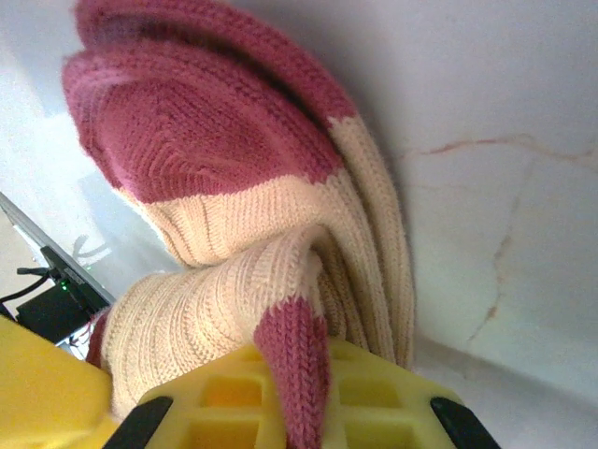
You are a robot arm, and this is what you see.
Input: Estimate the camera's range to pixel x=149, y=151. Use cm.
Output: Somewhere near 7.9 centimeters.
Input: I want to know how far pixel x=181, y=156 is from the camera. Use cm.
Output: Roughly 7.8 centimeters.
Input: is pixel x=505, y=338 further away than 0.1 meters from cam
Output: No
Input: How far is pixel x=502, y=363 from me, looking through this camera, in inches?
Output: The camera is 3.0 inches from pixel x=502, y=363.
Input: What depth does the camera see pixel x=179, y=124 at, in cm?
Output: Close to 7.1 centimeters.
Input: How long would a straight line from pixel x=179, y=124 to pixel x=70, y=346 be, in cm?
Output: Approximately 47.1 centimeters.
